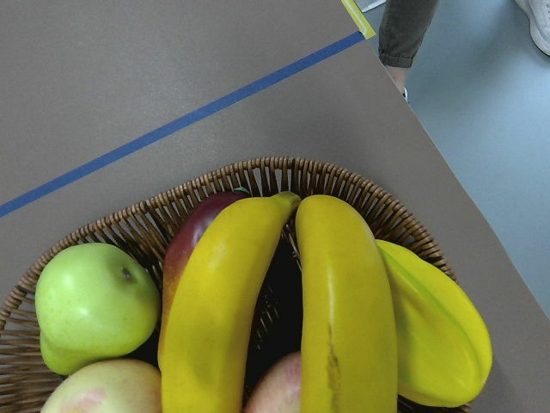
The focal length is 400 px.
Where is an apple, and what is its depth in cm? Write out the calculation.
Pixel: (96, 300)
Edge pixels: (73, 246), (112, 357)
Span in pixels = sqrt((112 - 73)**2 + (357 - 246)**2) = 118 px
Actual span ~ 7.1 cm
Distance from the camera = focal length * actual span / span in pixels = 400 * 7.1 / 118 = 24.1 cm
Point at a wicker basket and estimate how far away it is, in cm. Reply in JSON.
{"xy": [142, 228], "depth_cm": 27.7}
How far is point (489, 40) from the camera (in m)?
1.24
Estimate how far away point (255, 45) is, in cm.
34.5
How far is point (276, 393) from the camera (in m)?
0.20
